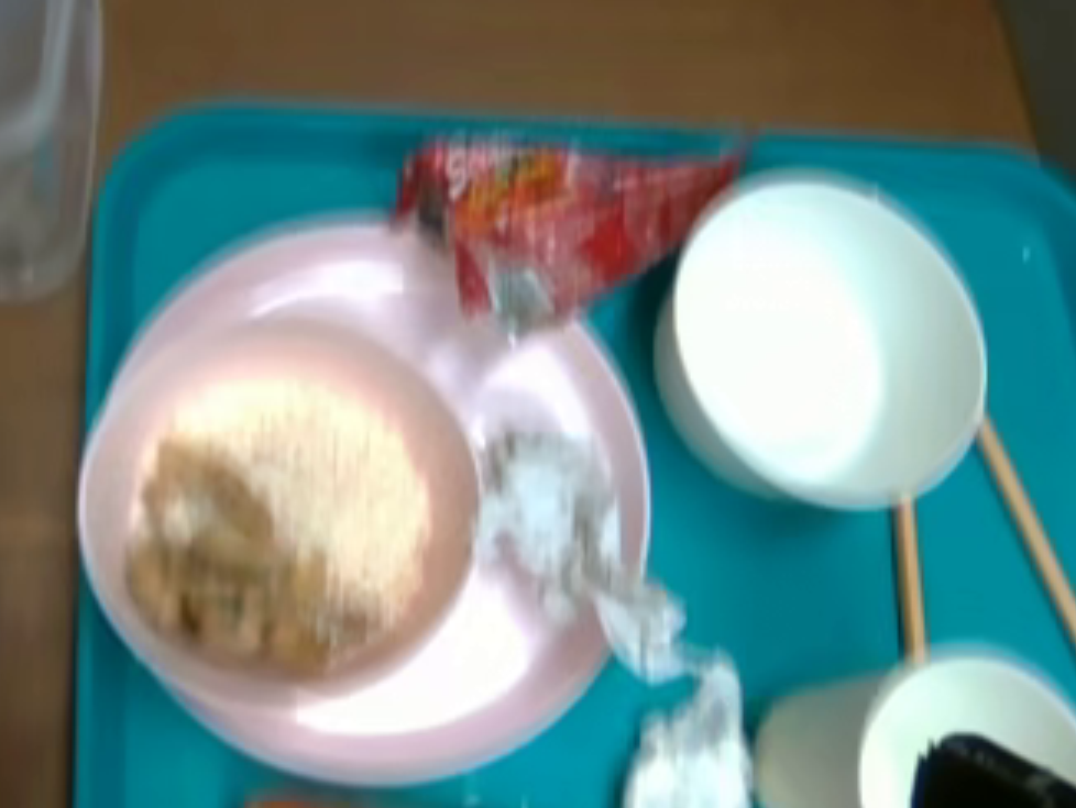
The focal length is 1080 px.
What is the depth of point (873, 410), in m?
0.40
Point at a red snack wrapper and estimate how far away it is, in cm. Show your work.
Position in the image: (552, 222)
Edge pixels: (562, 317), (572, 150)
Span in pixels = sqrt((572 - 562)^2 + (317 - 150)^2) = 167 px
Physical span ≈ 6.1 cm
Depth = focal length * physical span / span in pixels = 1080 * 6.1 / 167 = 39.4 cm
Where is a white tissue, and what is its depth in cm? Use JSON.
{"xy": [691, 773], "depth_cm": 35.1}
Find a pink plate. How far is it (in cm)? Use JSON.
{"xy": [493, 677], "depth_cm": 35.7}
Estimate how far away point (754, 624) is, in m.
0.39
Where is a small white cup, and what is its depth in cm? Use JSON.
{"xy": [846, 737], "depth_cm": 30.8}
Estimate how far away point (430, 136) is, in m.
0.41
